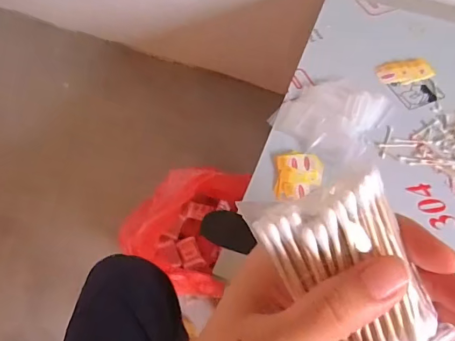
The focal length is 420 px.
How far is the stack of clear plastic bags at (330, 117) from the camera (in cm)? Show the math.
Endpoints: (281, 105), (366, 148)
Actual span: about 18.2 cm
Apparent span = sqrt((366 - 281)^2 + (148 - 105)^2) = 95 px
Distance = focal length * actual span / apparent span = 420 * 18.2 / 95 = 80.5 cm
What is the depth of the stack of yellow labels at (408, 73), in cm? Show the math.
Endpoints: (376, 75), (433, 69)
Actual span: about 11.9 cm
Apparent span = sqrt((433 - 376)^2 + (75 - 69)^2) = 57 px
Distance = focal length * actual span / apparent span = 420 * 11.9 / 57 = 87.7 cm
